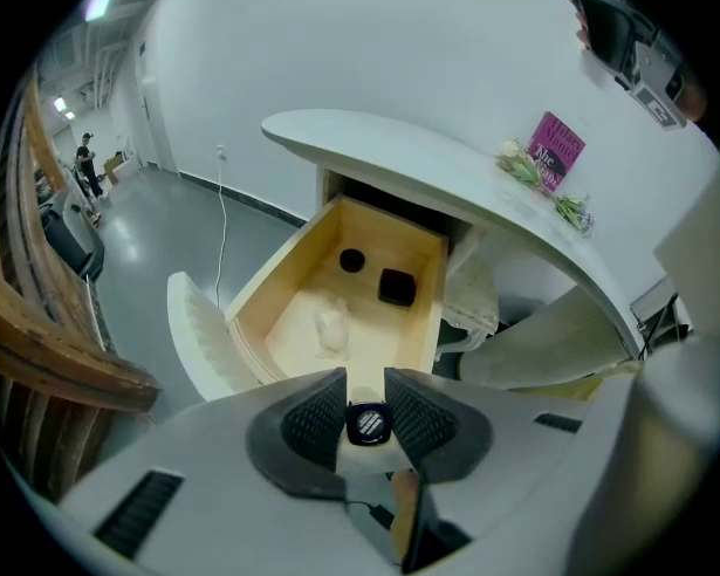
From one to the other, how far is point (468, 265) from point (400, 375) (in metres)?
0.686

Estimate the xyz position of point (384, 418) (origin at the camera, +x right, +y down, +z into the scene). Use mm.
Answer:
(14, 77, 90)

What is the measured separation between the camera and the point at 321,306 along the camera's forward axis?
29.8 cm

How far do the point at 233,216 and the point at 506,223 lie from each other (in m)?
1.574

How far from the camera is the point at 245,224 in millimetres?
1109

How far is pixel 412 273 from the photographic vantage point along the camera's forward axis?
0.358 metres

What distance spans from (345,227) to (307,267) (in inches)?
4.70

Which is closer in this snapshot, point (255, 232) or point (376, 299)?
point (376, 299)

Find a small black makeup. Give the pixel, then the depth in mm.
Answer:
(367, 426), 88 mm

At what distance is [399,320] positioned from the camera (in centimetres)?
30.8

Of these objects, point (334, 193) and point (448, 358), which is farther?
point (448, 358)

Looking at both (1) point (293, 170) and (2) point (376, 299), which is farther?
(1) point (293, 170)

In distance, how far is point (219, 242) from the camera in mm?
1013

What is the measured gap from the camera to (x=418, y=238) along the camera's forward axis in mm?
308

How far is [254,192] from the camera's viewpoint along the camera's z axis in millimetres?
1055

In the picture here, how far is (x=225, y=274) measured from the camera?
917 mm

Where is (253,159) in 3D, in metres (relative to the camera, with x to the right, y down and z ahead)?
(-0.667, -0.797, 0.858)

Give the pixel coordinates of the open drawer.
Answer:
(266, 297)

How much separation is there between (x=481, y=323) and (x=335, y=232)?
547mm
